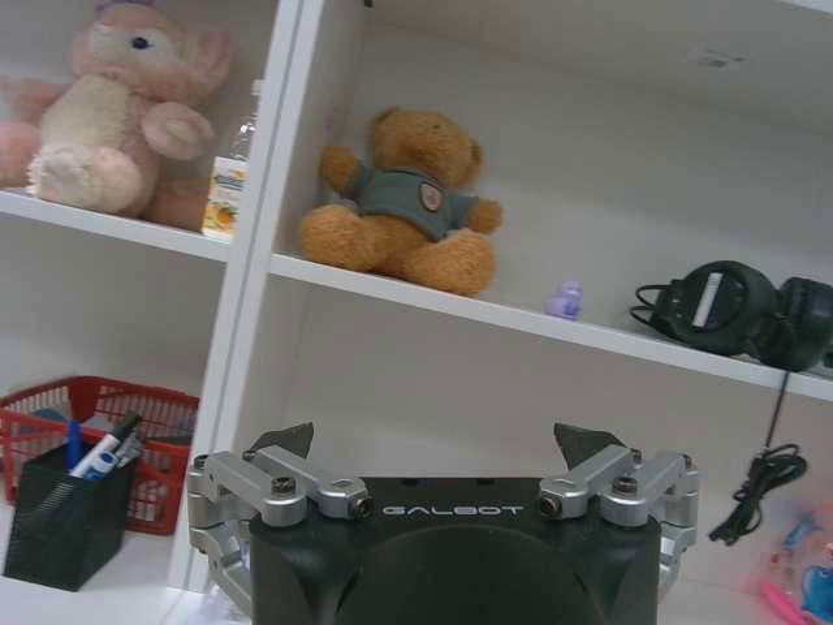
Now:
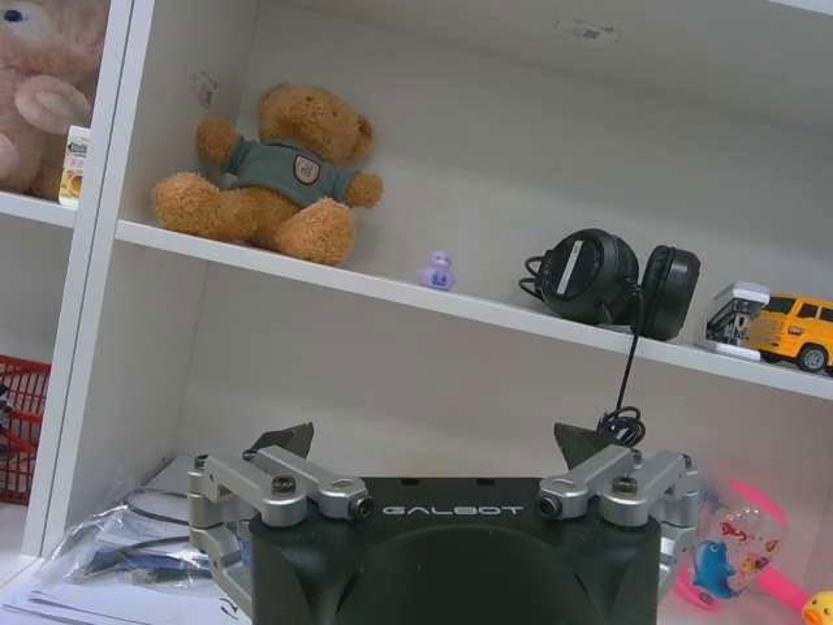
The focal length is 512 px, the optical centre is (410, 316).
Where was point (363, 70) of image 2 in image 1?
[471, 94]
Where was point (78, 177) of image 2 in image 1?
[225, 209]
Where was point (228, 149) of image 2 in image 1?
[352, 176]
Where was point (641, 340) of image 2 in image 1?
[789, 374]
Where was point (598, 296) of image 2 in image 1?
[740, 329]
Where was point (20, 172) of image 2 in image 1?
[141, 198]
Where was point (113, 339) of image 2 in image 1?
[255, 371]
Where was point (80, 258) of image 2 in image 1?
[232, 292]
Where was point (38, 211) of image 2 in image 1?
[190, 244]
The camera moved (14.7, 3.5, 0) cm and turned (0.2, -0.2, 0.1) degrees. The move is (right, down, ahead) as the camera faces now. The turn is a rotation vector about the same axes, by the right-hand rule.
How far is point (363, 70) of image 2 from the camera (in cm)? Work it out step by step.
Match in image 1: (471, 94)
Lens distortion: small
Without the rotation = (471, 94) rotated by (-0.2, 0.2, -0.1) degrees = (472, 96)
Shift in x = 472 - 363 = 109 px
Pixels from centre = 472 - 410 = 62 px
Depth = (focal length × move right - pixels from centre × move ahead) / shift = (512 × 14.7 - 62 × 0) / 109 = (7526.4 - 0) / 109 = 7526.4 / 109 = 69.0 cm
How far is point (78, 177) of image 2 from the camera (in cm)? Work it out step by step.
Match in image 1: (225, 209)
Lens distortion: small
Without the rotation = (225, 209) rotated by (-0.2, 0.2, -0.1) degrees = (227, 211)
Shift in x = 227 - 78 = 149 px
Pixels from centre = 227 - 410 = -183 px
Depth = (focal length × move right - pixels from centre × move ahead) / shift = (512 × 14.7 - (-183) × 0) / 149 = (7526.4 - 0) / 149 = 7526.4 / 149 = 50.5 cm
